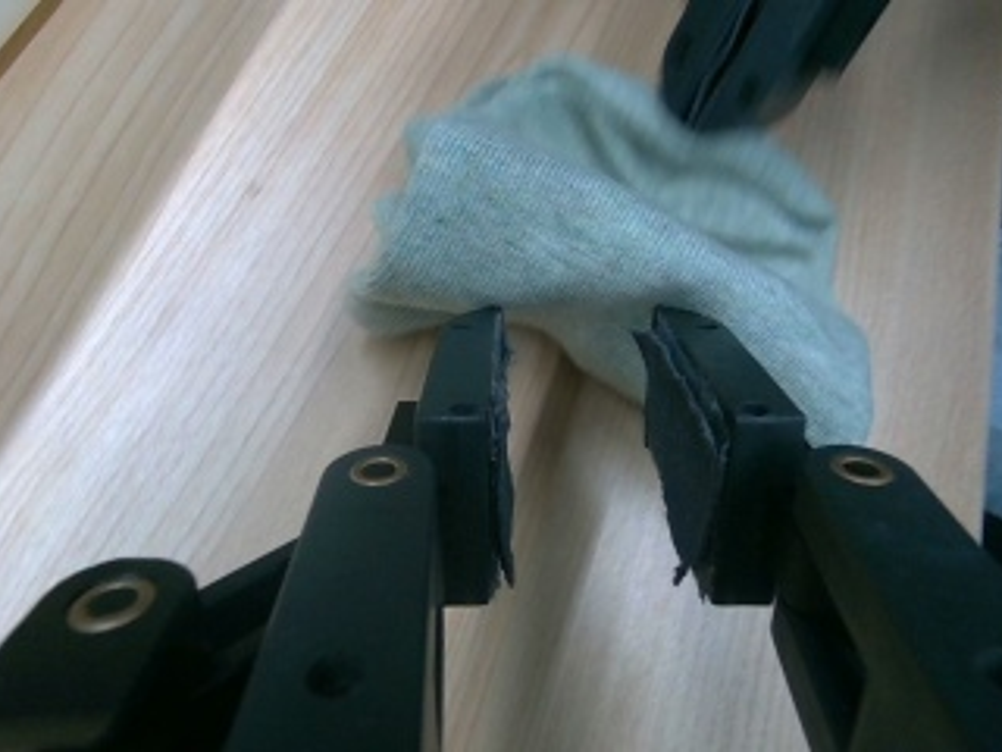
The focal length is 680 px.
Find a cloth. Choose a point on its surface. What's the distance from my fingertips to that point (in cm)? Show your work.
Where the fingertips would meet: pixel (590, 388), depth ≈ 11.2 cm
Cloth: pixel (577, 214), depth ≈ 9.9 cm
Forward = object depth − fingertip depth = 9.9 − 11.2 = -1.3 cm
Right of the fingertips ≈ -0.3 cm
Down from the fingertips ≈ -2.5 cm
Total distance = √(forward² + right² + down²) = √((-1.3)² + (-0.3)² + (-2.5)²) = 2.8 cm
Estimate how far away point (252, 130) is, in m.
0.144
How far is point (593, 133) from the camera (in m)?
0.126
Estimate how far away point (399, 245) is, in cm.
10.2
